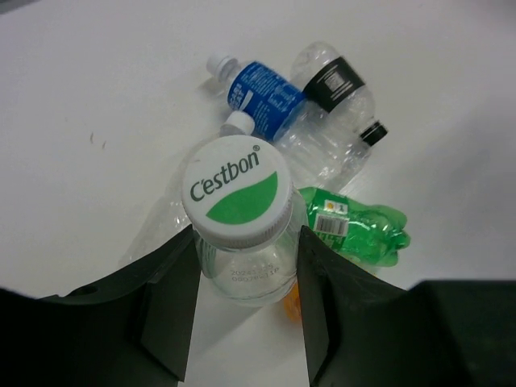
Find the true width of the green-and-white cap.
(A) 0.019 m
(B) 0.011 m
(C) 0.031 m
C
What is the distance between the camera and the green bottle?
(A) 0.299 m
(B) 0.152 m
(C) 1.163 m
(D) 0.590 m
A
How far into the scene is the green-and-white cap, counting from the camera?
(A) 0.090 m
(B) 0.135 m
A
